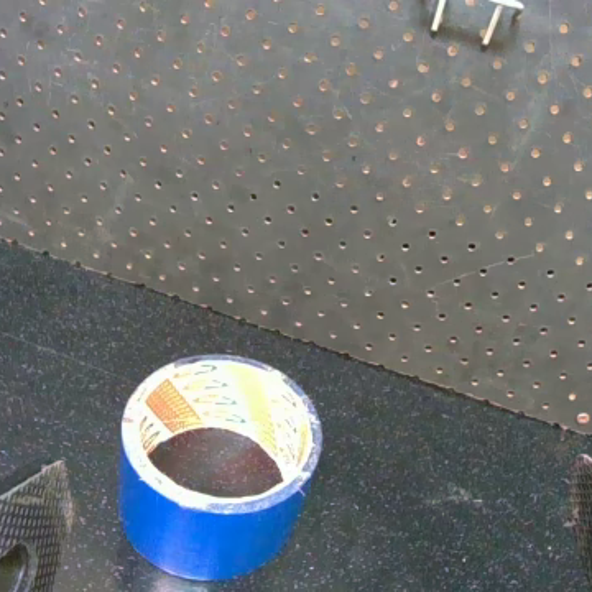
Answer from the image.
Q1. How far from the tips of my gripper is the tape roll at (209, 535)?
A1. Something like 0.137 m.

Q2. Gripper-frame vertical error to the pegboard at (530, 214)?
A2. Move 0.032 m down.

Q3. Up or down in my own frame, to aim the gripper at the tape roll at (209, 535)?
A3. Shift down.

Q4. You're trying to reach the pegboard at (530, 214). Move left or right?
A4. For the pegboard at (530, 214), it's right.

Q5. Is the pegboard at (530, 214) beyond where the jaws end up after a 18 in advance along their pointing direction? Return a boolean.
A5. false

